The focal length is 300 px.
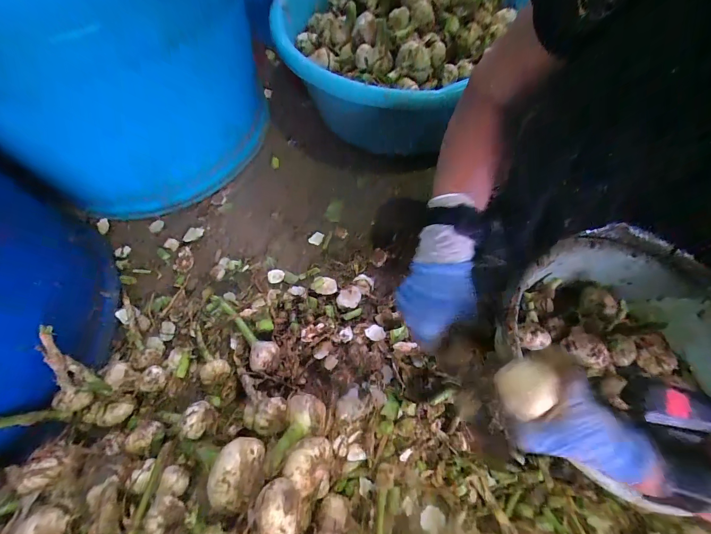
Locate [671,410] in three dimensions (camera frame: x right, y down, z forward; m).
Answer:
(0.256, 0.116, 0.244)

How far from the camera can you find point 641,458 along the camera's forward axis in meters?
0.24

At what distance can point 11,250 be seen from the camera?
19.67 inches

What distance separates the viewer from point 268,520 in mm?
291

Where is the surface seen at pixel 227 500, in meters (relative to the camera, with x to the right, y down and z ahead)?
(-0.130, 0.238, 0.308)

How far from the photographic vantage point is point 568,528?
1.371ft

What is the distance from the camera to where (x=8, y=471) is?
39.4 centimetres

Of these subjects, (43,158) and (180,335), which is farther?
(43,158)

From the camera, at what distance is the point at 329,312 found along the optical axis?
1.796ft

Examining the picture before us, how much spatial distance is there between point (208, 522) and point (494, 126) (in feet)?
1.77

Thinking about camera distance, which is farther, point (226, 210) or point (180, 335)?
point (226, 210)

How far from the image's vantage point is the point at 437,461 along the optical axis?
440mm

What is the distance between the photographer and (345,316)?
552 mm

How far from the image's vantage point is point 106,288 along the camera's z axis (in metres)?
0.58

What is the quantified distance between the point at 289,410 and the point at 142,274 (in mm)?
408

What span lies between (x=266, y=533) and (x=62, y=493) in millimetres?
287

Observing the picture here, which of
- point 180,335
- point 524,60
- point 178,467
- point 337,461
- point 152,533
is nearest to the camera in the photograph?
point 524,60

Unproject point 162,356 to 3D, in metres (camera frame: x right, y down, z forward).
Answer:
(-0.333, 0.153, 0.521)

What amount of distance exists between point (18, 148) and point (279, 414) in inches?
26.38

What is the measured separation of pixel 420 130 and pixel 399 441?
59.0cm

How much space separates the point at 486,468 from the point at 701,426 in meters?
0.28

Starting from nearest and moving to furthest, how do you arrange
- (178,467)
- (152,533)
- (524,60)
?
(524,60) → (152,533) → (178,467)

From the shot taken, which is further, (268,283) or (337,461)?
(268,283)
